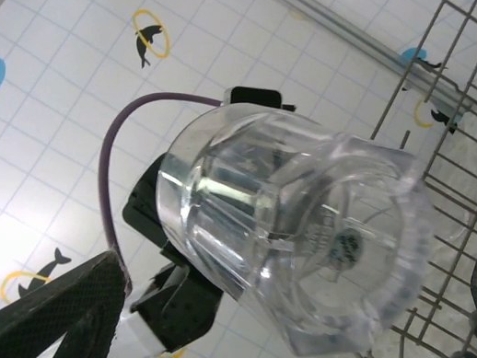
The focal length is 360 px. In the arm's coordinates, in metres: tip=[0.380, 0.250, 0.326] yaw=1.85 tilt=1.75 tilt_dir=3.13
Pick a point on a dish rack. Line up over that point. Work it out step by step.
Dish rack: pixel (430, 318)
Spot straight below the gripper: (297, 269)
Error right in the image ≈ -0.090 m (measured parallel to the ground, though from here the point appears right of the landing spot)
Error up in the image ≈ 0.287 m (measured parallel to the ground, though from here the point appears below the landing spot)
Image right, in the arm's axes = (cos(yaw), sin(yaw)) = (cos(1.85), sin(1.85)) = (-0.276, 0.961)
Image up, in the arm's axes = (-sin(yaw), cos(yaw)) = (-0.961, -0.276)
Move = error right * image right + error up * image up = -0.090 * (-0.276, 0.961) + 0.287 * (-0.961, -0.276) = (-0.251, -0.166) m
Goal = tip + move = (0.380, 0.250) + (-0.251, -0.166) = (0.129, 0.084) m
Distance to move = sqrt((-0.251)^2 + (-0.166)^2) = 0.301 m
Already lined up (within 0.02 m)? 0.301 >= 0.02, so no
